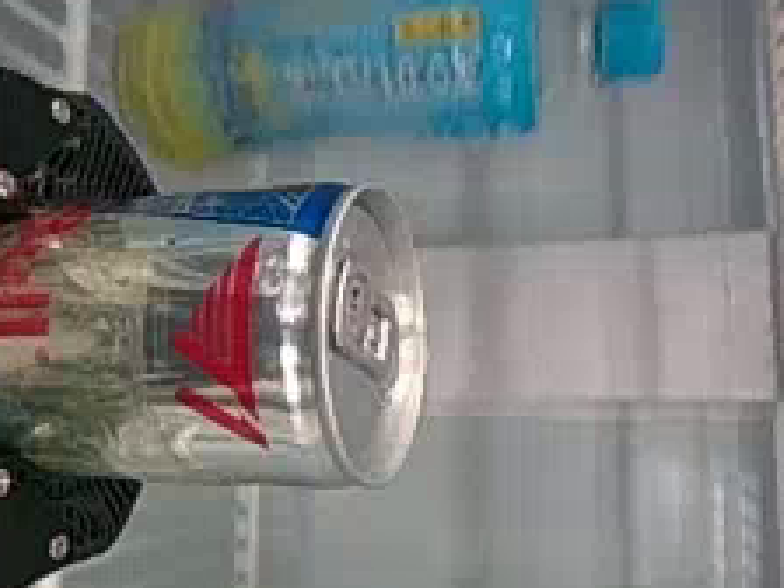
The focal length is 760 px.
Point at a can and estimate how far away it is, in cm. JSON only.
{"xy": [169, 341], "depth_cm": 12.1}
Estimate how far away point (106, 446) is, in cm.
12.9
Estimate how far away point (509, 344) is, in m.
0.399
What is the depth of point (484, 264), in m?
0.406
